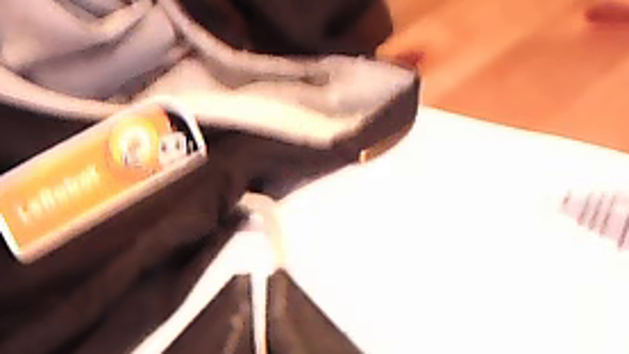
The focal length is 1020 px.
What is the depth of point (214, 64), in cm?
50.1
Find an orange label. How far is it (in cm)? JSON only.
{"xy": [94, 180], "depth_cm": 46.1}
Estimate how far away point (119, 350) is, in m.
0.40
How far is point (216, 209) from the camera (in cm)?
43.0
